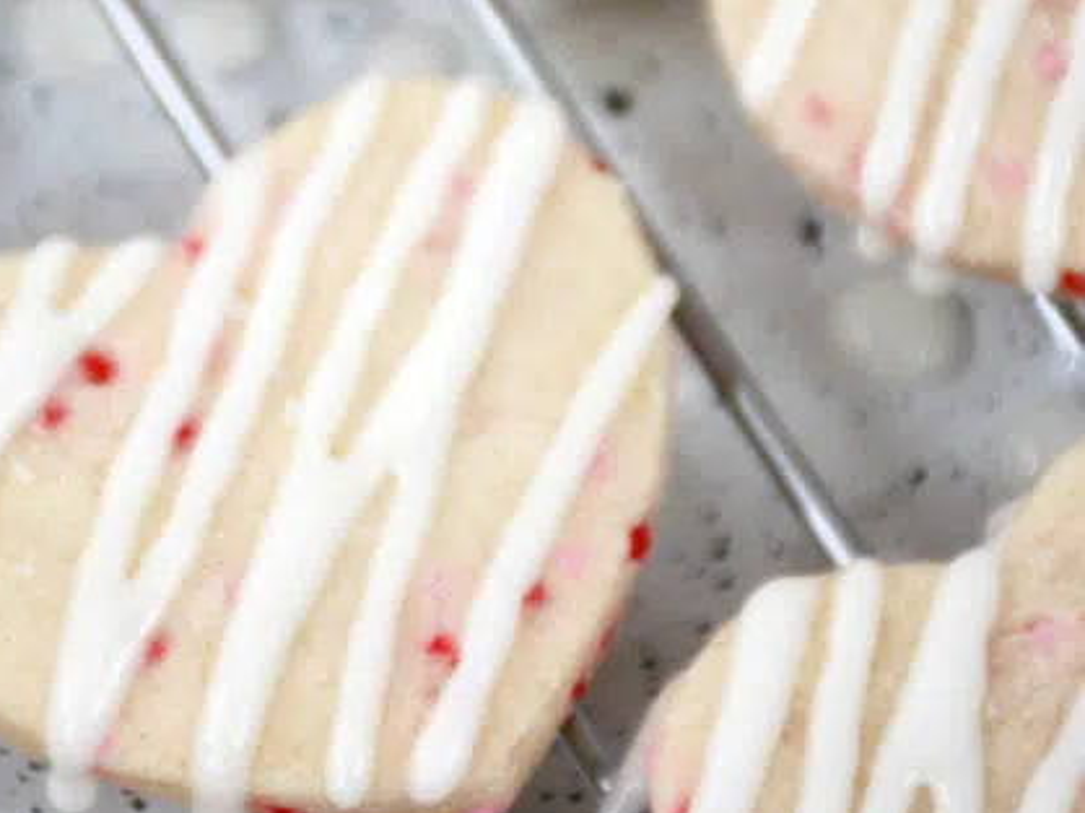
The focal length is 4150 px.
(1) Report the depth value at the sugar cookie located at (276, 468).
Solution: 0.301 metres.
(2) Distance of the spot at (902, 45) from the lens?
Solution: 0.310 metres.
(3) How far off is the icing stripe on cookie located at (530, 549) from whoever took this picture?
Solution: 0.298 metres.
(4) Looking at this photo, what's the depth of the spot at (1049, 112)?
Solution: 0.308 metres.
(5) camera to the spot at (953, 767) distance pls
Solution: 0.291 metres.
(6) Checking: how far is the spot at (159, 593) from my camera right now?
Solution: 0.297 metres.
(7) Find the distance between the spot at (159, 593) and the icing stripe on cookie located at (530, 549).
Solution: 0.027 metres.
